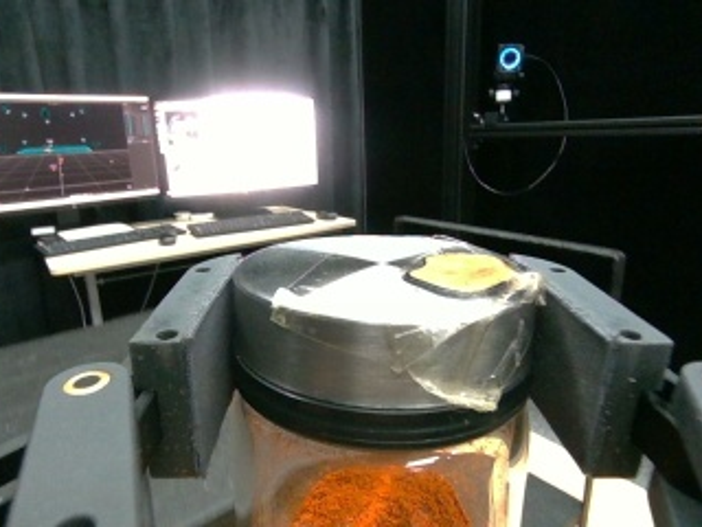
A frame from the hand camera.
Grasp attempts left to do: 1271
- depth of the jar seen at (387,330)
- Roughly 0.07 metres.
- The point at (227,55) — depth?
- Roughly 1.90 metres.
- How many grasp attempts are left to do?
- 1271 grasp attempts
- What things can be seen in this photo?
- Gripper, jar, monitors, keyboards, desk, curtain, ring-lit camera
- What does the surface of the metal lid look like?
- It has a shiny brushed-metal finish with clear, wrinkled tape stuck on it.
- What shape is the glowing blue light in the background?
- It is a ring.
